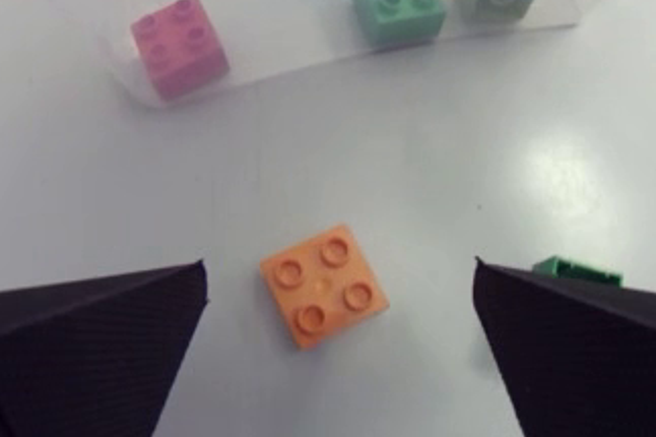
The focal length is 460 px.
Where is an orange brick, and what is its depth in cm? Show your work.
Pixel: (323, 285)
Edges: (276, 309), (369, 262)
Span in the image = √((369 - 276)² + (309 - 262)²) = 104 px
Real span ≈ 3.3 cm
Depth = focal length × real span / span in the image = 460 × 3.3 / 104 = 14.6 cm
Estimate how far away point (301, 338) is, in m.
0.134
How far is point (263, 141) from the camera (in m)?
0.180
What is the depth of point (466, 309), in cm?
15.8
